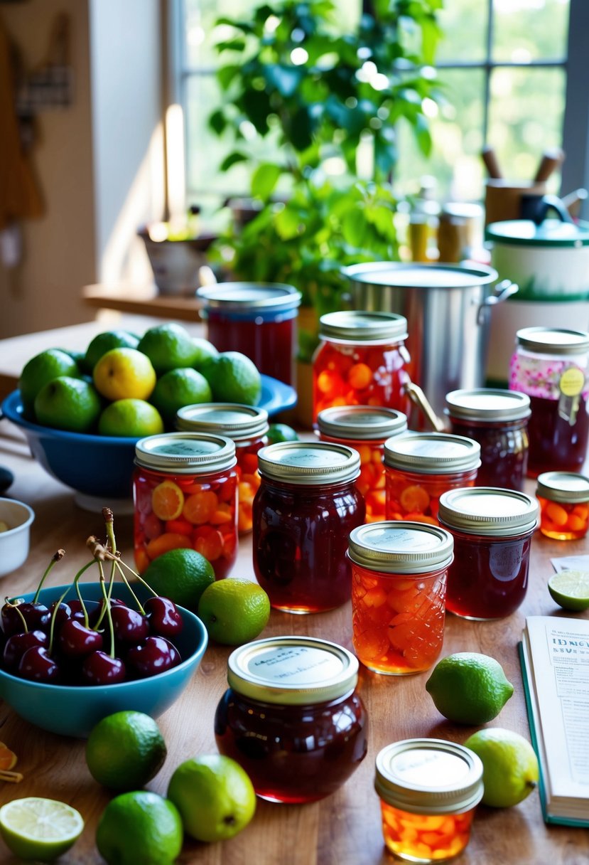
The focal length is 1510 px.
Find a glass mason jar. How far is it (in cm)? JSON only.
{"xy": [305, 524], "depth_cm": 112.2}
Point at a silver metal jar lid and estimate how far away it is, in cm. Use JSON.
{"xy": [293, 669], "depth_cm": 90.8}
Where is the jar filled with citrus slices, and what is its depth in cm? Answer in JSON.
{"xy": [187, 499], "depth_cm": 116.2}
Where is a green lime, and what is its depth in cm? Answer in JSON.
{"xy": [212, 797], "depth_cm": 85.9}
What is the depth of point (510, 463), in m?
1.352
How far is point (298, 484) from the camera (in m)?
1.114
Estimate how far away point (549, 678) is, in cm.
104.4
